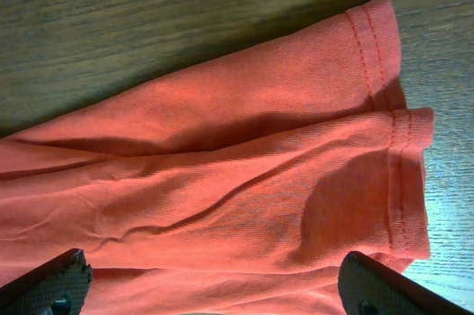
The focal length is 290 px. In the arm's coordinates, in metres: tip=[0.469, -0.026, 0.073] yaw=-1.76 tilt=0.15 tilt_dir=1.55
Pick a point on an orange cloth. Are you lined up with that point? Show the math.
Orange cloth: pixel (237, 173)
Going straight down, the gripper lands at: (231, 180)
Gap right in the picture ≈ 0.002 m
Gap up in the picture ≈ 0.004 m
Picture right, in the arm's axes = (cos(yaw), sin(yaw)) = (cos(-1.76), sin(-1.76)) = (-0.188, -0.982)
Picture up, in the arm's axes = (-sin(yaw), cos(yaw)) = (0.982, -0.188)
Move = gap right × picture right + gap up × picture up = 0.002 × (-0.188, -0.982) + 0.004 × (0.982, -0.188) = (0.004, -0.003) m
Goal = tip + move = (0.469, -0.026) + (0.004, -0.003) = (0.473, -0.029) m
Distance to move = √(0.004² + (-0.003)²) = 0.005 m
Lined up (within 0.02 m)? 0.005 < 0.02, so yes
